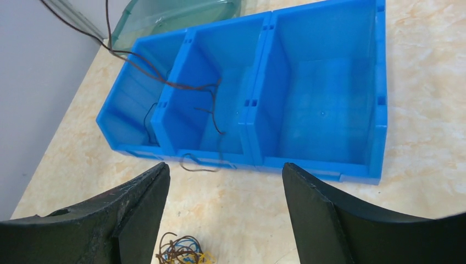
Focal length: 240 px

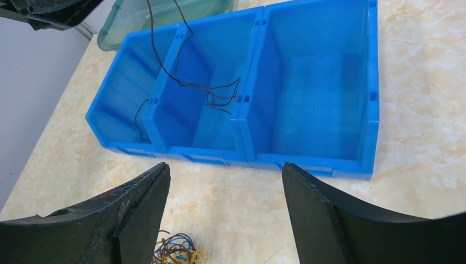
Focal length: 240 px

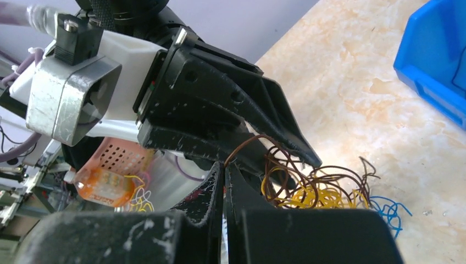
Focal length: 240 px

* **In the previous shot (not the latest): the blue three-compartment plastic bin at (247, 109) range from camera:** 29.5 centimeters
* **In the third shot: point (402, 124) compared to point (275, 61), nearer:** Point (402, 124)
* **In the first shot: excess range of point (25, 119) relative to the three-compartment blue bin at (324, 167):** 38.0 centimeters
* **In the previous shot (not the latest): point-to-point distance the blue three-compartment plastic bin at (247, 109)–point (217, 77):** 22.2 centimeters
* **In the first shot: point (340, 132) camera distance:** 35.6 centimeters
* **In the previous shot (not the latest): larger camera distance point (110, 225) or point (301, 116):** Point (301, 116)
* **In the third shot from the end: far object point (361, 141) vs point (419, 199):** Point (361, 141)
